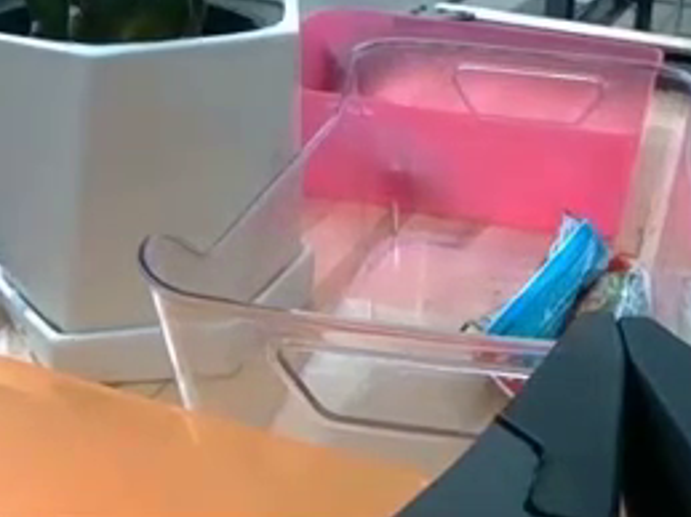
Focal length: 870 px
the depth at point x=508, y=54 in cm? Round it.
53

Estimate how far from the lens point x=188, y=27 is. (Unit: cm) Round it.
35

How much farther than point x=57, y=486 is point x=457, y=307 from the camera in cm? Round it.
11

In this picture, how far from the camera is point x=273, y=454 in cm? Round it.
27

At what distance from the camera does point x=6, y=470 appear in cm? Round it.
32

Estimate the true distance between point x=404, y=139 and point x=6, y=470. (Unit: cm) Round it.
25

